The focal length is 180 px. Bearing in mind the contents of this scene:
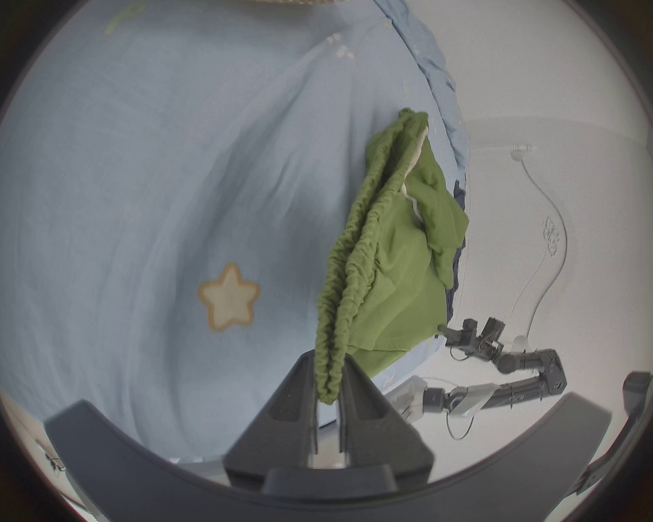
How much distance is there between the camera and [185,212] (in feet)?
0.224

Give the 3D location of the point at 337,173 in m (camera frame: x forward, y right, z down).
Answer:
(0.136, 0.010, -0.072)

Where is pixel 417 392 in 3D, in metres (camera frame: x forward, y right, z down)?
(0.404, 0.268, 0.384)

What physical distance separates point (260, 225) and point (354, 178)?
100mm

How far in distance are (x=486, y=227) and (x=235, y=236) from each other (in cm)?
123.1

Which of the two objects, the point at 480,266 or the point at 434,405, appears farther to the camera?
the point at 480,266

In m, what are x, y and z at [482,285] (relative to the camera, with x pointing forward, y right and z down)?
(0.748, 0.837, 0.129)

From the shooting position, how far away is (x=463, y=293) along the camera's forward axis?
2.646 ft

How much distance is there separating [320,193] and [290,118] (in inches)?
2.28

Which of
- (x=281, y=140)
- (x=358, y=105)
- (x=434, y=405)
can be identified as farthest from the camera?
(x=434, y=405)

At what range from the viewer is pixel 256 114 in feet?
0.273

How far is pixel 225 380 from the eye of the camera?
0.088m

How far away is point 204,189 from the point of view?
73mm

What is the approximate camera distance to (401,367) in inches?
13.85

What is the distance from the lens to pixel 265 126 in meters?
0.089

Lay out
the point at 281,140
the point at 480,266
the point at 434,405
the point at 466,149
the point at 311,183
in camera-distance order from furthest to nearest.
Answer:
the point at 480,266
the point at 466,149
the point at 434,405
the point at 311,183
the point at 281,140

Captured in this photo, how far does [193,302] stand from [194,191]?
5.5 cm

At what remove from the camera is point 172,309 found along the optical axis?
6.8 cm

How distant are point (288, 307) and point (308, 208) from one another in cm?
7.0

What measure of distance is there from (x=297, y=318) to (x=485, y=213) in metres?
1.251

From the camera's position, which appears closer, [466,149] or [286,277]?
[286,277]

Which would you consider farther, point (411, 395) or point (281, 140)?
point (411, 395)

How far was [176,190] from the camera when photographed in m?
0.064
